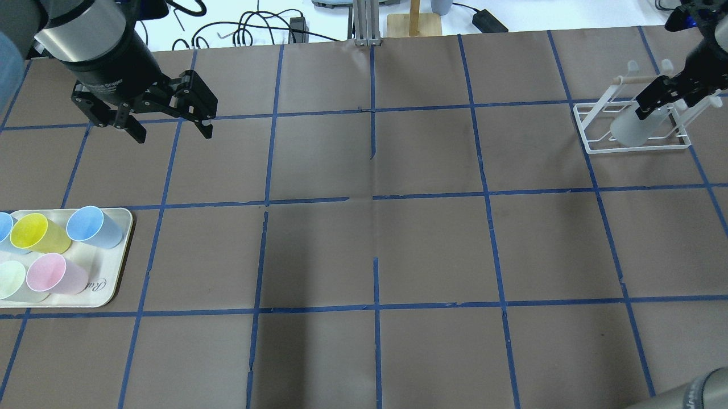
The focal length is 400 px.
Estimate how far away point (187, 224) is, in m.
0.881
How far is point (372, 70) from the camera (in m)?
1.035
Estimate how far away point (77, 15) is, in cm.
33.1
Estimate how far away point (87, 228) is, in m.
0.844
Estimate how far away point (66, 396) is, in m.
0.748
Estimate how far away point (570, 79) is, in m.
0.988
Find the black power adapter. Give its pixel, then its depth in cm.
(484, 20), 116.4 cm
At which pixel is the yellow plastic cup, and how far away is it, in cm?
(32, 230), 84.1 cm
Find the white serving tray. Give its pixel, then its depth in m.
(103, 268), 0.844 m
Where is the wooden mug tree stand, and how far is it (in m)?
(414, 23), 1.141 m
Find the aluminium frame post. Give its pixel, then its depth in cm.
(366, 12), 97.2 cm
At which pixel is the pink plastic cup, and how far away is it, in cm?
(52, 273), 80.9 cm
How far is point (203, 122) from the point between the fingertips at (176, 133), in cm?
6.0
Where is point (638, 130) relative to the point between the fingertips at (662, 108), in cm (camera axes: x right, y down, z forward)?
0.7, 2.7, 7.2
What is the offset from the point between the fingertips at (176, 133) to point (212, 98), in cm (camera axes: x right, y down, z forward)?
7.0, -3.4, -5.1
